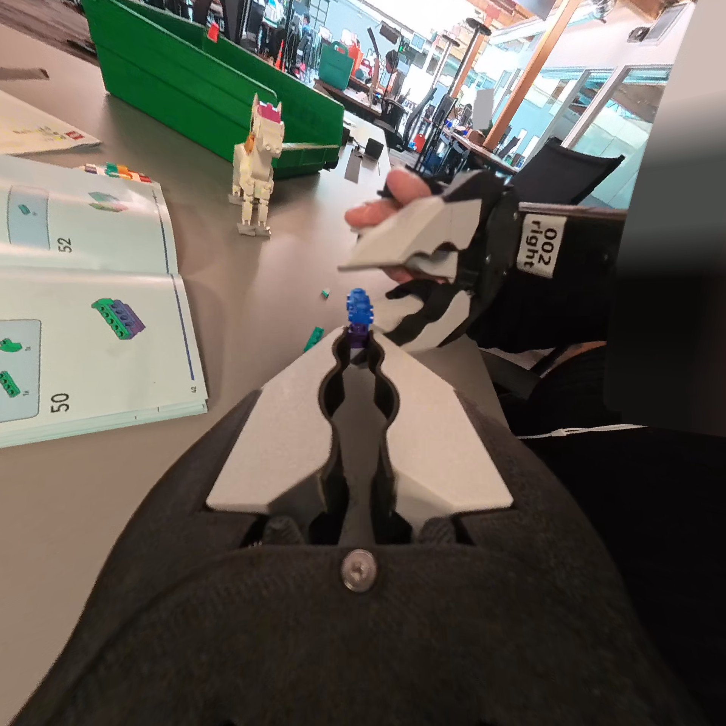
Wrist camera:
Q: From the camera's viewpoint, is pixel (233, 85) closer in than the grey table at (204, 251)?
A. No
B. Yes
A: A. No
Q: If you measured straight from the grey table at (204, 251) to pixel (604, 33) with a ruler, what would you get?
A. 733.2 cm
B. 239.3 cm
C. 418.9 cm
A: A. 733.2 cm
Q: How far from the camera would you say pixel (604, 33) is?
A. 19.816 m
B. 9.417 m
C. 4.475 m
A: C. 4.475 m
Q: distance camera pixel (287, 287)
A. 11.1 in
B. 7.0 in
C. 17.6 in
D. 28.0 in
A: A. 11.1 in
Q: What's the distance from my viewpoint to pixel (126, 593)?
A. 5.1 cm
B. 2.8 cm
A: A. 5.1 cm
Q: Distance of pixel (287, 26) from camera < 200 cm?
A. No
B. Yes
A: A. No
